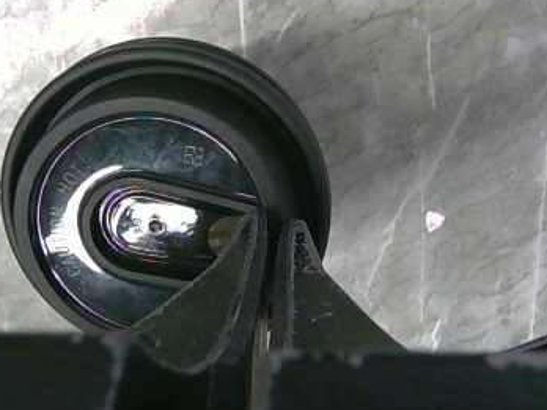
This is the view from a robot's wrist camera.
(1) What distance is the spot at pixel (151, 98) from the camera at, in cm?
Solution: I'd say 14.6 cm.
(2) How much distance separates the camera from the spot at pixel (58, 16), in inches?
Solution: It's 10.0 in away.
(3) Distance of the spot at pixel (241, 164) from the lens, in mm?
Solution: Looks like 150 mm.
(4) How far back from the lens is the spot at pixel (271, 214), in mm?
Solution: About 151 mm from the camera.
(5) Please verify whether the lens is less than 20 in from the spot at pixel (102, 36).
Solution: yep
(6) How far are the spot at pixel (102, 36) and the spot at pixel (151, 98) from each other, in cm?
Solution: About 12.6 cm apart.
